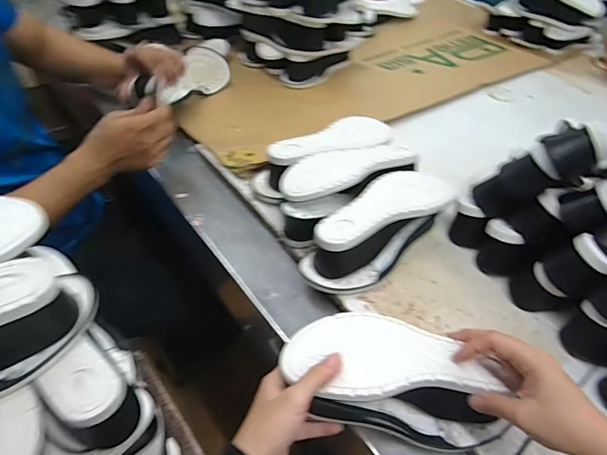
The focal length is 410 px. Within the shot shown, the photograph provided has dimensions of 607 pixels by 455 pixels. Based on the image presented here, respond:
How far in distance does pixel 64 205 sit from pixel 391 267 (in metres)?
0.467

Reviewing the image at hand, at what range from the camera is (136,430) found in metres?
0.393

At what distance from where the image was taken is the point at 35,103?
1.525 meters

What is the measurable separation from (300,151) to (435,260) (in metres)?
0.251

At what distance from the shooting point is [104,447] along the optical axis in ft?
1.232

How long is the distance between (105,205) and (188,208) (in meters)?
0.335

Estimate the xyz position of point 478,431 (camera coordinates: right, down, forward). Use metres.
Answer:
(0.181, 0.210, 0.404)

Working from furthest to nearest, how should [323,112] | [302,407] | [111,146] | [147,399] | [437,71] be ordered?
1. [437,71]
2. [323,112]
3. [111,146]
4. [147,399]
5. [302,407]

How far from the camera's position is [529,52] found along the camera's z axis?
109.4 centimetres

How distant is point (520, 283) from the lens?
523mm

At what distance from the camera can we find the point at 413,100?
883 millimetres

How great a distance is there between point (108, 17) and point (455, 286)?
2.994ft

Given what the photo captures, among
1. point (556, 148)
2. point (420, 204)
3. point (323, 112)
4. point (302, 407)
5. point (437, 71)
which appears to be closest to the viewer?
point (302, 407)

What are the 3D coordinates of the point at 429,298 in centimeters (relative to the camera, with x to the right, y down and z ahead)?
(16.7, 9.4, 52.6)

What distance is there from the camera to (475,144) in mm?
789

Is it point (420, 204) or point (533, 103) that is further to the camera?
point (533, 103)

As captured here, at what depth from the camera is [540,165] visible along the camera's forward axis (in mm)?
487

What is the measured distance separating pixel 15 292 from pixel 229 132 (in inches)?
19.89

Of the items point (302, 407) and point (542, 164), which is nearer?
point (302, 407)

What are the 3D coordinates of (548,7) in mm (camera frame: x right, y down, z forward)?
(646, -579, 1068)

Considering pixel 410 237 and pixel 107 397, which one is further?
pixel 410 237

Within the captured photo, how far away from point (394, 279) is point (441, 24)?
3.277ft

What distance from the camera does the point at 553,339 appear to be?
492 mm
